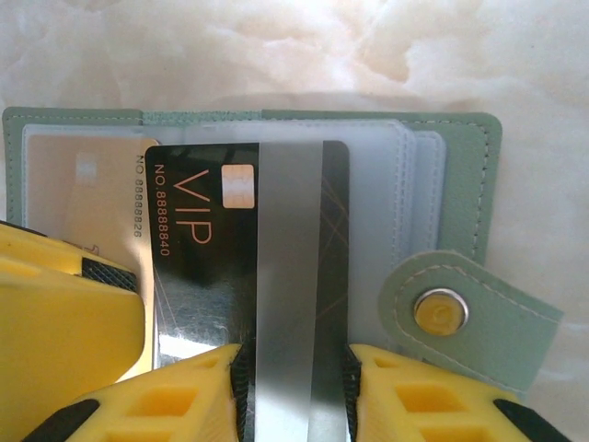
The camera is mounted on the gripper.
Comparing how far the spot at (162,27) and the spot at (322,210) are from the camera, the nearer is the spot at (322,210).
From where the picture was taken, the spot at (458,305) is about 75 millimetres away.
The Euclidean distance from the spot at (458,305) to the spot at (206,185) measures 66 millimetres.
